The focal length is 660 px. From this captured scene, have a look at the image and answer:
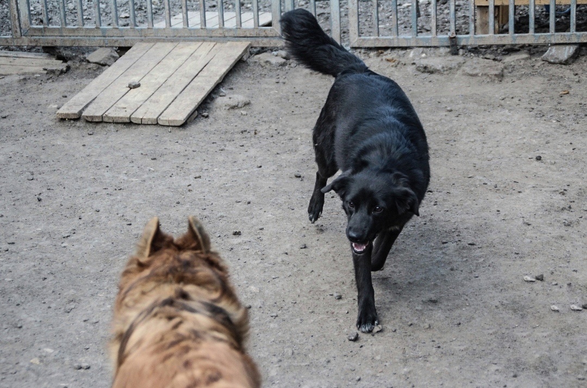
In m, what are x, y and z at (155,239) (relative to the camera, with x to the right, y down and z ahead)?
(-0.47, 0.15, 2.24)

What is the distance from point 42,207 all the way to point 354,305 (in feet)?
8.87

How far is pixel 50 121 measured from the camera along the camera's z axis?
688 cm

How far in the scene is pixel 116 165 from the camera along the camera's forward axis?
19.3 ft

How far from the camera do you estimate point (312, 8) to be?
7695 millimetres

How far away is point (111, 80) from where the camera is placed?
741 cm

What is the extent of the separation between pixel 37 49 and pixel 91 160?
11.7ft

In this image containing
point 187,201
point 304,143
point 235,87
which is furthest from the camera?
point 235,87

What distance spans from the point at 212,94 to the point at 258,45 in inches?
49.1

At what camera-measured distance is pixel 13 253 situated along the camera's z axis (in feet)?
14.8

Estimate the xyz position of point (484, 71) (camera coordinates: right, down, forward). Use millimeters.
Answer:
(2082, -1336, 7191)

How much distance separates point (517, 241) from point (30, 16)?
6.83 m

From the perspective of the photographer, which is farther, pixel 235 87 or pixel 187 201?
pixel 235 87

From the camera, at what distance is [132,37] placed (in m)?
8.30

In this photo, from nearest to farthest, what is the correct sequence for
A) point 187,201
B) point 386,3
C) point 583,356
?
point 583,356, point 187,201, point 386,3

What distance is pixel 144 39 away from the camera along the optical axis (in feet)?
27.2

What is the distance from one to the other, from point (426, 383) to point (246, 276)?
4.70ft

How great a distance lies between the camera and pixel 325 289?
13.6 feet

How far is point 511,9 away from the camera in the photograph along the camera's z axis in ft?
23.7

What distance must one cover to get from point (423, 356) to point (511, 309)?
0.69 meters

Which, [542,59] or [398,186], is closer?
[398,186]

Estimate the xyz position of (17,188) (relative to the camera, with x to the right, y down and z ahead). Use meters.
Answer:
(-2.31, -0.05, 5.50)

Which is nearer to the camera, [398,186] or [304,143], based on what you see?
[398,186]
